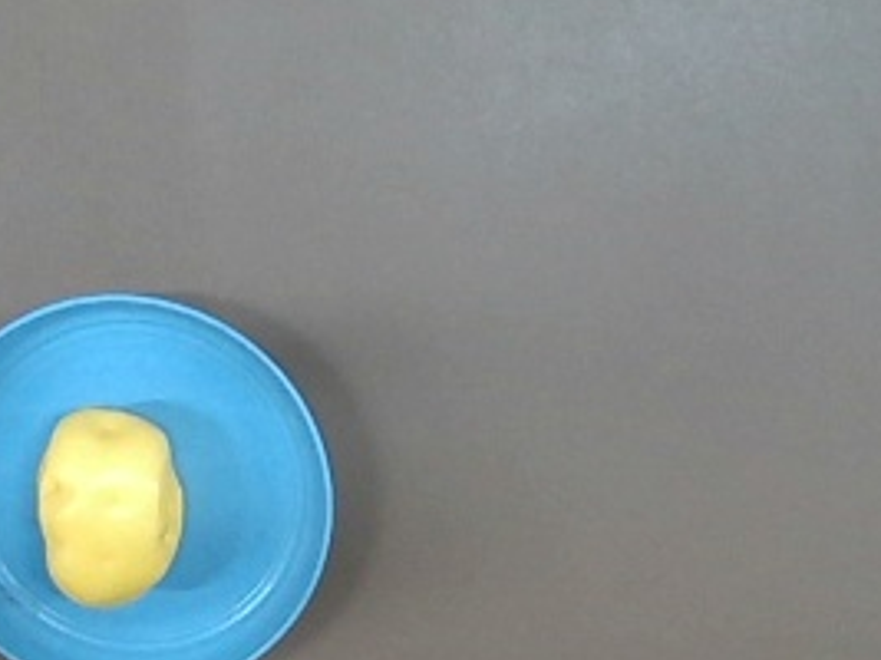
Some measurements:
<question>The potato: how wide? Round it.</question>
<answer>Approximately 7cm</answer>
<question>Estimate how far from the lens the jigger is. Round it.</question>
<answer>Jigger not found</answer>
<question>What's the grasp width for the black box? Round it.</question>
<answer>No black box visible</answer>
